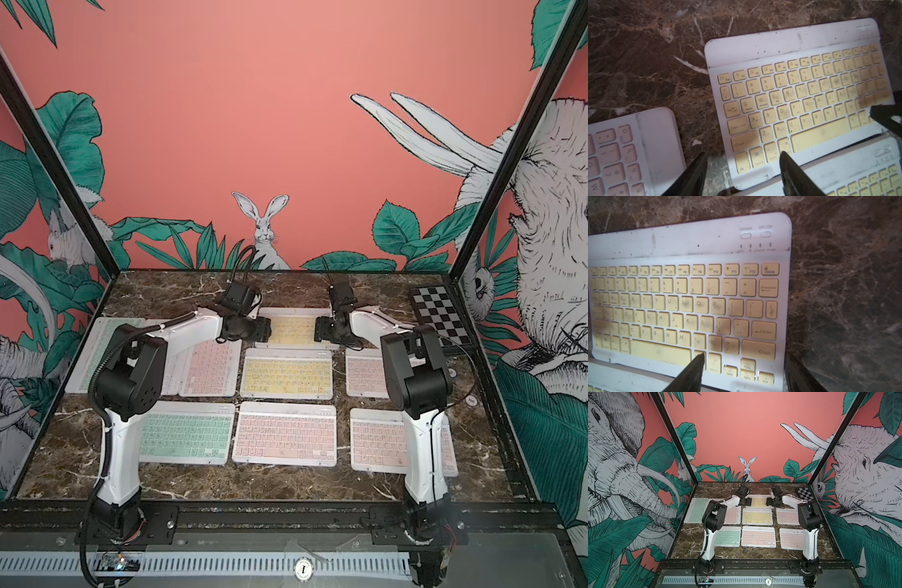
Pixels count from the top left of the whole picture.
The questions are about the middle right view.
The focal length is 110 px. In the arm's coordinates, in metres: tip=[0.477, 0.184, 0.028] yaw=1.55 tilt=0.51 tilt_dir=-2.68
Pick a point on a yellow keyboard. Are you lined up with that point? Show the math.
Yellow keyboard: pixel (690, 246)
Where the gripper would land: (744, 357)
Error right in the image ~ -0.055 m
Error up in the image ~ 0.095 m
Image right, in the arm's axes = (cos(yaw), sin(yaw)) = (cos(1.55), sin(1.55)) = (0.021, 1.000)
Image up, in the arm's axes = (-sin(yaw), cos(yaw)) = (-1.000, 0.021)
Move = error right * image right + error up * image up = -0.055 * (0.021, 1.000) + 0.095 * (-1.000, 0.021) = (-0.096, -0.053) m
Goal = tip + move = (0.477, 0.184) + (-0.096, -0.053) = (0.381, 0.131) m
Distance to move = sqrt((-0.096)**2 + (-0.053)**2) = 0.110 m
Lined up (within 0.02 m)? 0.110 >= 0.02, so no
